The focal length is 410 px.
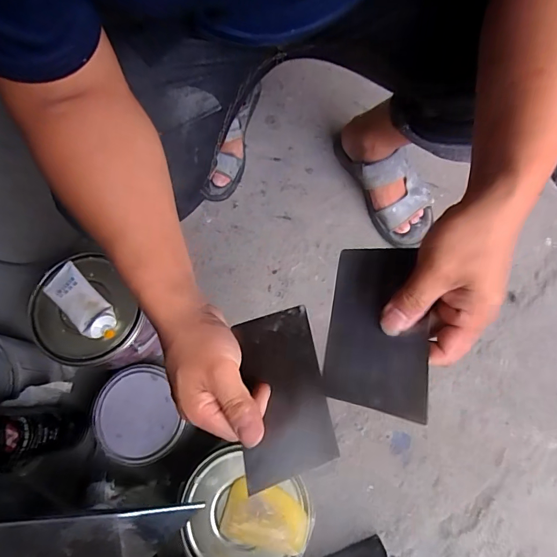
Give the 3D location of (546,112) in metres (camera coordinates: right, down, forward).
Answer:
(0.180, -0.111, 0.272)

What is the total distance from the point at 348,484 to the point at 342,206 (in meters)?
0.47

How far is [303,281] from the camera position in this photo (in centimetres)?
72.9

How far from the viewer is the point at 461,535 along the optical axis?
621mm

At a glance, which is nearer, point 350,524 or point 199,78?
point 199,78

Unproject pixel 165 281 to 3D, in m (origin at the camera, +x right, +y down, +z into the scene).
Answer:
(-0.090, 0.002, 0.323)

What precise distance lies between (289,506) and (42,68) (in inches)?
19.16

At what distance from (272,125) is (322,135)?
3.97 inches

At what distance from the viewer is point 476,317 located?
0.27 m

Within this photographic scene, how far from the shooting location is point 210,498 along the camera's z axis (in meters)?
0.48

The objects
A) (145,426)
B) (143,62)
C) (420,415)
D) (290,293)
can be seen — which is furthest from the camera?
(290,293)

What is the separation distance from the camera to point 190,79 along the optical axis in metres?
0.43

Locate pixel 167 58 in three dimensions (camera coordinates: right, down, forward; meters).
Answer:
(-0.113, -0.224, 0.412)

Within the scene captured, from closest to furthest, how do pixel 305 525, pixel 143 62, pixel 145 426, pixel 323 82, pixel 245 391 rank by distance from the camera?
1. pixel 245 391
2. pixel 143 62
3. pixel 305 525
4. pixel 145 426
5. pixel 323 82

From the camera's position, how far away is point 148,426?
22.74 inches

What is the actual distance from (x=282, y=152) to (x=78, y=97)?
0.51 meters

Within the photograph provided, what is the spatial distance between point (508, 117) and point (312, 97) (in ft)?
2.03

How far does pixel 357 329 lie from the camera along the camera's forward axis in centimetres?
31.0

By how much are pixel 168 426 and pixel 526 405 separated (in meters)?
0.57

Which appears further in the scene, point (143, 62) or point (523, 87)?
point (143, 62)

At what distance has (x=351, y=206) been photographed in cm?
76.3

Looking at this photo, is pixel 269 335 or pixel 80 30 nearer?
pixel 80 30

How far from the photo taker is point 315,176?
0.78 metres
